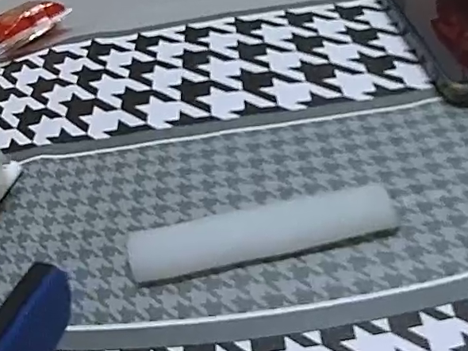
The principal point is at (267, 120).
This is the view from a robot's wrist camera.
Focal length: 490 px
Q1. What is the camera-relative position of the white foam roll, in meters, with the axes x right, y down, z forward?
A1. (-0.003, 0.042, 0.186)

